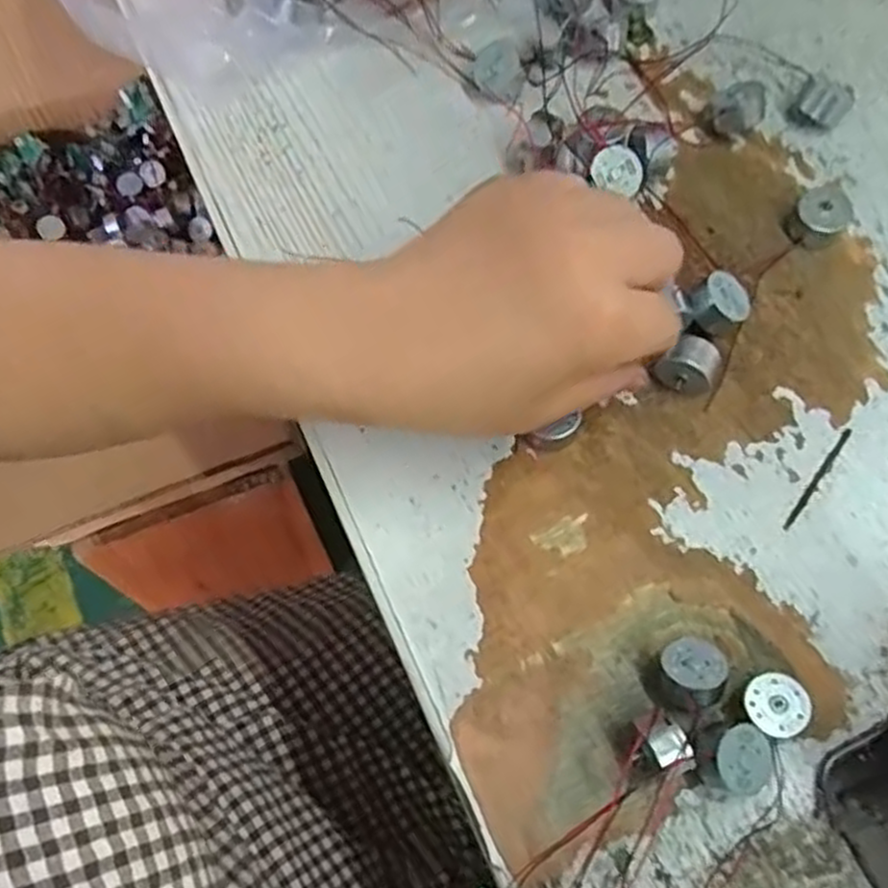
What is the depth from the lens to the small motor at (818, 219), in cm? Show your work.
Opposite edges: (788, 237), (848, 197)
Actual span across the view ≈ 3.2 cm
Span in the image = √((848 - 788)² + (237 - 197)²) = 72 px
Focal length ≈ 770 px
Distance = focal length · actual span / span in the image = 770 · 3.2 / 72 = 34.2 cm
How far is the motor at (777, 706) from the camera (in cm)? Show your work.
Opposite edges: (743, 705), (812, 705)
Actual span across the view ≈ 2.5 cm
Span in the image = 812 - 743 = 69 px
Distance = focal length · actual span / span in the image = 770 · 2.5 / 69 = 27.9 cm
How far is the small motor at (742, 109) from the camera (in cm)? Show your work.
Opposite edges: (733, 82), (733, 139)
Actual span across the view ≈ 2.7 cm
Span in the image = 139 - 82 = 57 px
Distance = focal length · actual span / span in the image = 770 · 2.7 / 57 = 36.5 cm
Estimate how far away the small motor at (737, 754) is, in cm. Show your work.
Opposite edges: (698, 757), (775, 757)
Actual span across the view ≈ 2.7 cm
Span in the image = 775 - 698 = 77 px
Distance = focal length · actual span / span in the image = 770 · 2.7 / 77 = 27.0 cm
